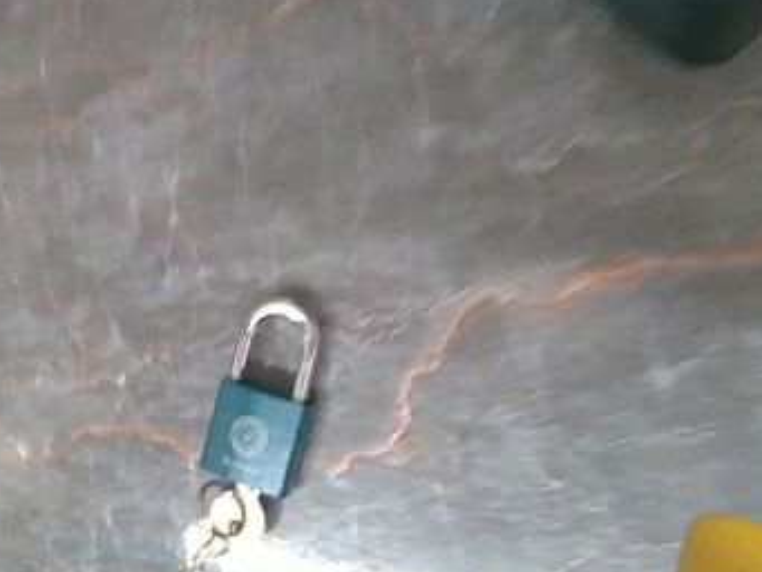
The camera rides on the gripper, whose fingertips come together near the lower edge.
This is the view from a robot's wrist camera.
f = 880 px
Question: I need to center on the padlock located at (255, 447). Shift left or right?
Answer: left

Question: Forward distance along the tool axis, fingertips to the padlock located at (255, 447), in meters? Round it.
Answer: 0.10 m

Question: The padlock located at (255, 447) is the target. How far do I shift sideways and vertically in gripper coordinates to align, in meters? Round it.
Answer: left 0.02 m, then down 0.07 m

